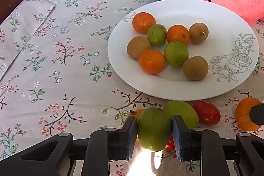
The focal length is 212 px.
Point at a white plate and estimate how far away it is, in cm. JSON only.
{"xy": [229, 55], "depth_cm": 26.8}
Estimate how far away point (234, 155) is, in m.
0.093
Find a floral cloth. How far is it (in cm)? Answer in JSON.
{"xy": [14, 55], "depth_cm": 29.6}
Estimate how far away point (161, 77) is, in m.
0.250
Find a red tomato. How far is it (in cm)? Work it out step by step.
Pixel: (207, 112)
Edge pixels: (202, 100), (214, 125)
Size in the image = √((214 − 202)² + (125 − 100)²) = 28 px
True size ≈ 2.8 cm
Depth = focal length × true size / size in the image = 212 × 2.8 / 28 = 21.2 cm
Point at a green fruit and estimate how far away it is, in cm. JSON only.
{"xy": [154, 129], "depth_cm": 13.9}
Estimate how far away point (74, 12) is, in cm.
38.8
